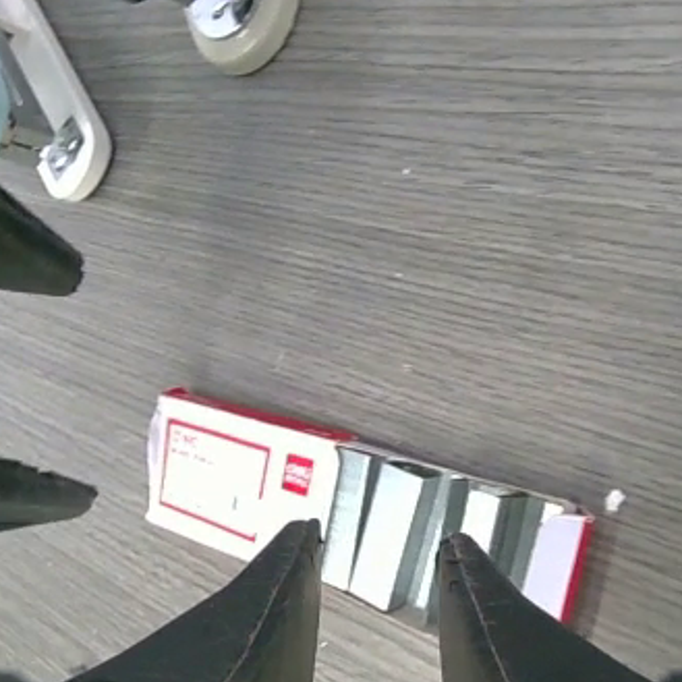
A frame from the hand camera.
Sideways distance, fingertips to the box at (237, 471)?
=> 40 millimeters left.
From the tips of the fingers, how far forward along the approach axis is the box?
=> 56 millimeters.
